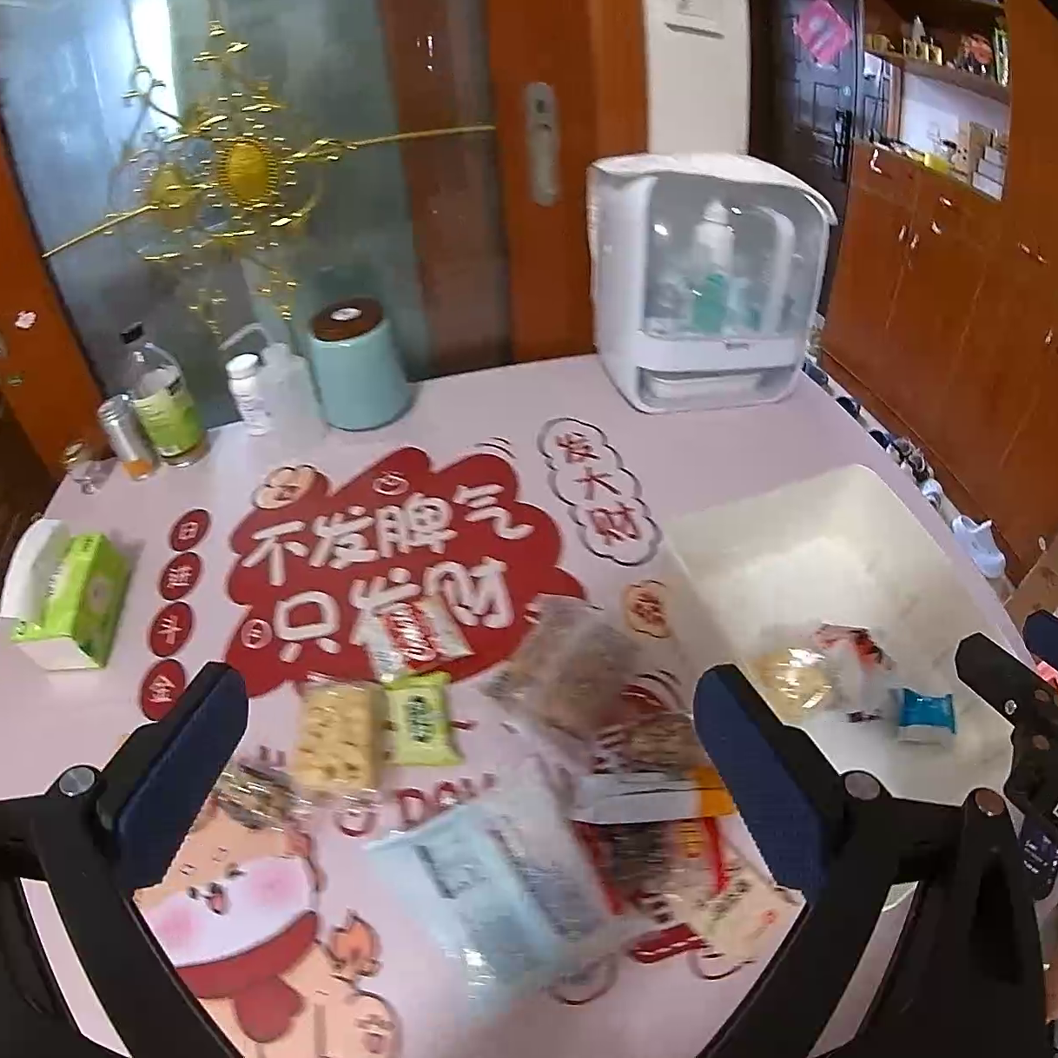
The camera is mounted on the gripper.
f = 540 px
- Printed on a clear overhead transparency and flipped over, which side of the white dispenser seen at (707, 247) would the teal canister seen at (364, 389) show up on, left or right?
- right
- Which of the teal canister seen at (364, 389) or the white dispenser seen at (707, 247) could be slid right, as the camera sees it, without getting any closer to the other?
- the white dispenser
